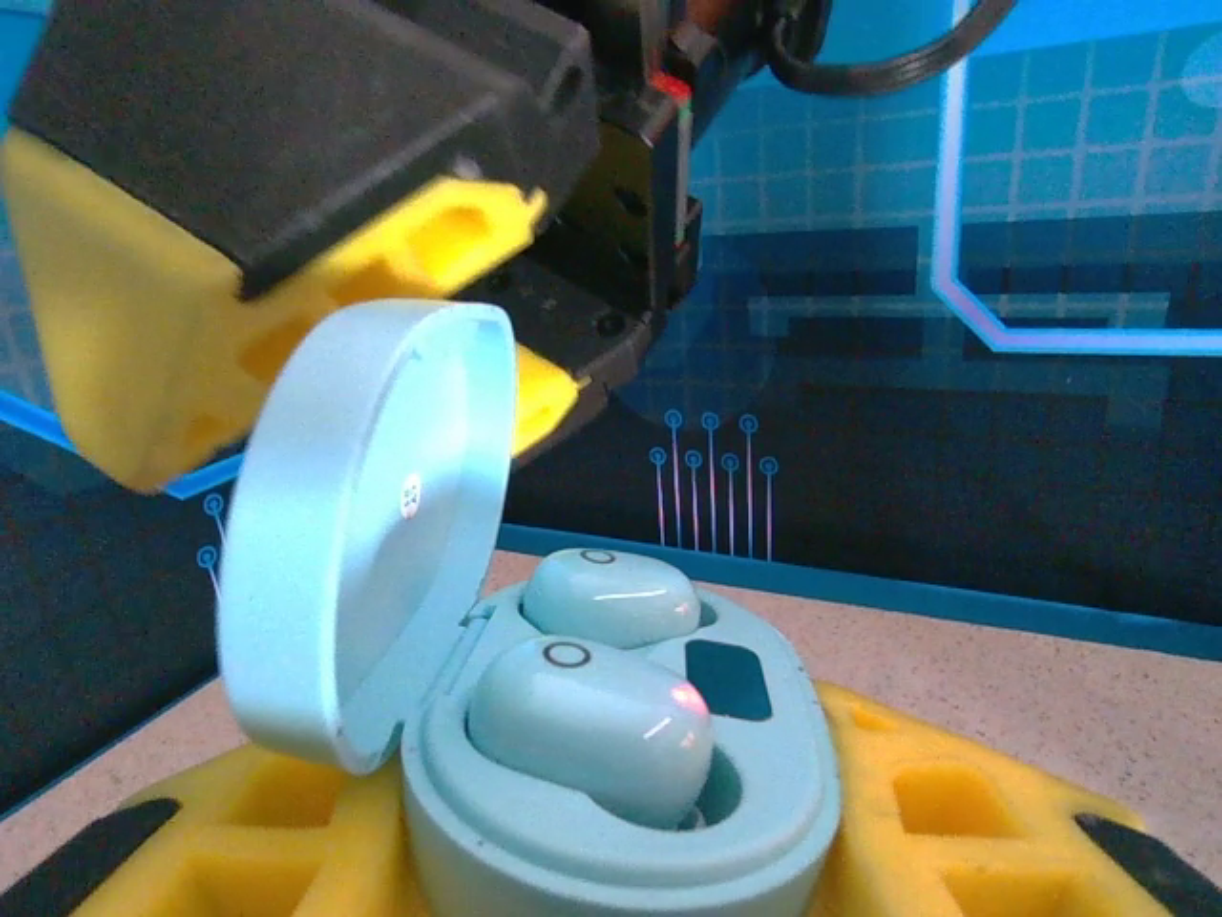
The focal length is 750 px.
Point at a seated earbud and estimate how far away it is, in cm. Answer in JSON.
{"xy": [579, 715], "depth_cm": 5.7}
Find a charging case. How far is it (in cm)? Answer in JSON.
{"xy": [358, 639], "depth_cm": 6.6}
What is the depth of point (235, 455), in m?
0.620
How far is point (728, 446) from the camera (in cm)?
68.6
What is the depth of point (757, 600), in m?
0.627
